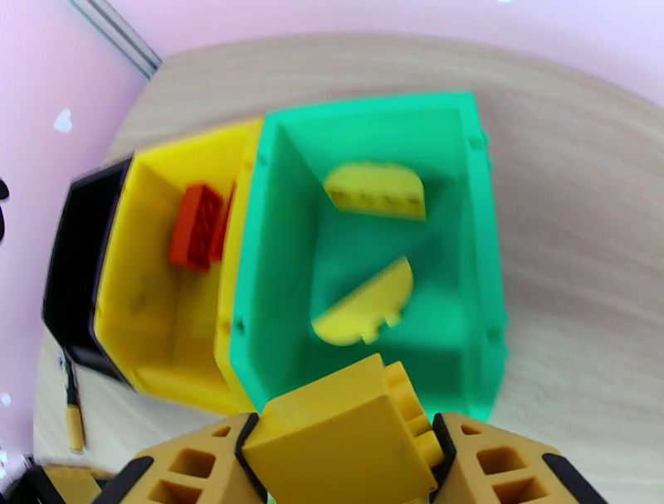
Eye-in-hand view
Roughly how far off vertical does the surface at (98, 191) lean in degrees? 3°
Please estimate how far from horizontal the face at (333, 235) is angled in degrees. 2°
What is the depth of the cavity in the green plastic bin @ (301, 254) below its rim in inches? 3 in
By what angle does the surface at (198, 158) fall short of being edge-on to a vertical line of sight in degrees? 5°
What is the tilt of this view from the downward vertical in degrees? 26°
